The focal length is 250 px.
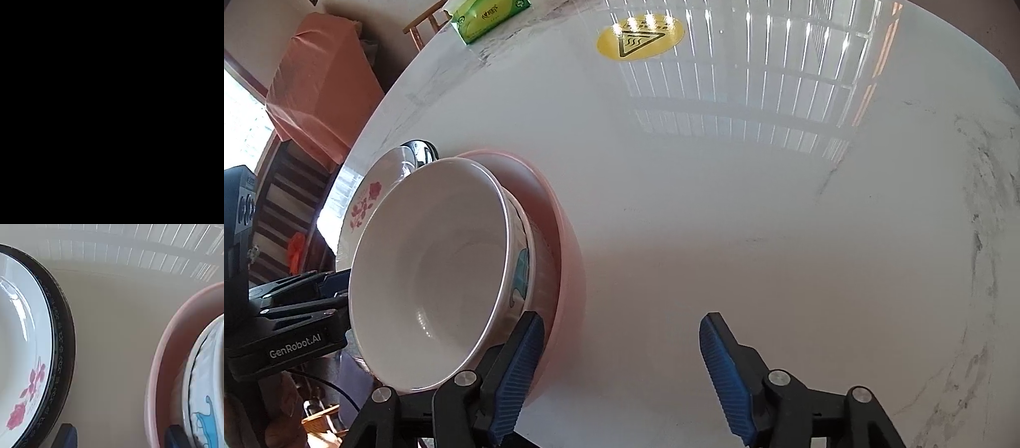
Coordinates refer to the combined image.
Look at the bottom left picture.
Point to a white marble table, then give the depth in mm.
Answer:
[124,252], 234 mm

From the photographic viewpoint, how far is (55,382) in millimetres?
145

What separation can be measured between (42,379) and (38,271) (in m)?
0.082

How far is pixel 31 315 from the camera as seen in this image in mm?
165

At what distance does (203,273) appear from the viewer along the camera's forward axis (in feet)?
0.775

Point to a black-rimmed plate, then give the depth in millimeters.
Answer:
(63,342), 159 millimeters

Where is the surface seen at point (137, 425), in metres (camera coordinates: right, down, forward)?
(0.018, 0.065, 0.175)

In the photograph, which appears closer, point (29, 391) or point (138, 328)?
point (29, 391)

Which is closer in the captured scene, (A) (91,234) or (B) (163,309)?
(B) (163,309)

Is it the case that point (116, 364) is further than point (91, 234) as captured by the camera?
No

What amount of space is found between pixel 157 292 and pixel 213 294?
92 mm

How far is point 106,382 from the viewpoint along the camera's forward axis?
18.5 cm

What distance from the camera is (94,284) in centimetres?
21.6

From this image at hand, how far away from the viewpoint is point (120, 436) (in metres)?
0.171

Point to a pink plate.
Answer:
(164, 358)

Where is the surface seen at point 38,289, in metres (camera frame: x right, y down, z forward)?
(-0.049, -0.032, 0.162)

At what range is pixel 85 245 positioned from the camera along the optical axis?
0.762ft

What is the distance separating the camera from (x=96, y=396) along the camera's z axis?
180 mm

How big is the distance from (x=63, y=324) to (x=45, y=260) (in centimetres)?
8.9

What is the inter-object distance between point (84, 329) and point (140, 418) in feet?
0.268
